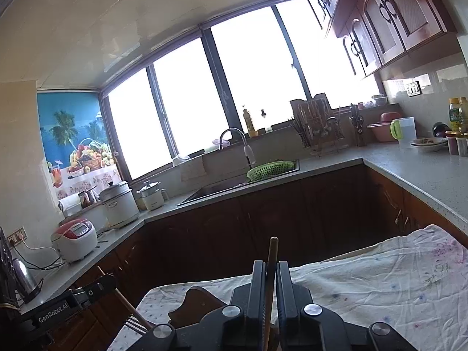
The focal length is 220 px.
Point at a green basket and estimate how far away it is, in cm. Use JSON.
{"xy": [267, 171], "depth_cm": 127.2}
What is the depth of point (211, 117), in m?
1.804
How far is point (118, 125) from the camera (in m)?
1.906
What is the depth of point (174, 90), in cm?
174.9
